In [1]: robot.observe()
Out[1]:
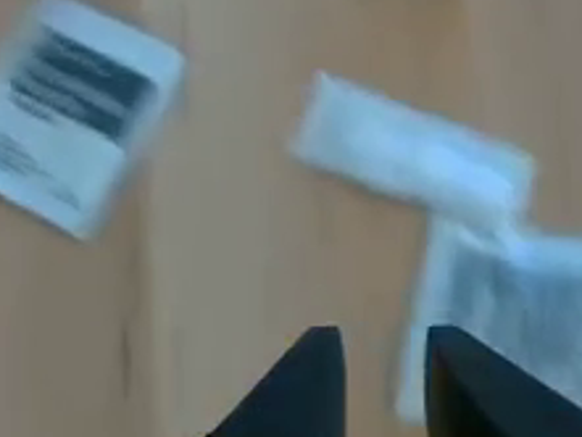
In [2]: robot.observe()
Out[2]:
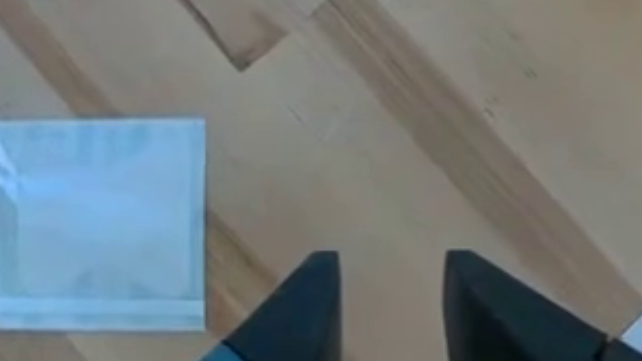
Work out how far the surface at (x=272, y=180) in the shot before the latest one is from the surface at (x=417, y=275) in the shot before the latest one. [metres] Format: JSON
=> {"value_m": 0.04}
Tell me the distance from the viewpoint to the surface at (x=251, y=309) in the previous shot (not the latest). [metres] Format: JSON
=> {"value_m": 0.22}
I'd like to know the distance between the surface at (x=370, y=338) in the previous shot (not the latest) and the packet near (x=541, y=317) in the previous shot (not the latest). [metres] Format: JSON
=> {"value_m": 0.04}
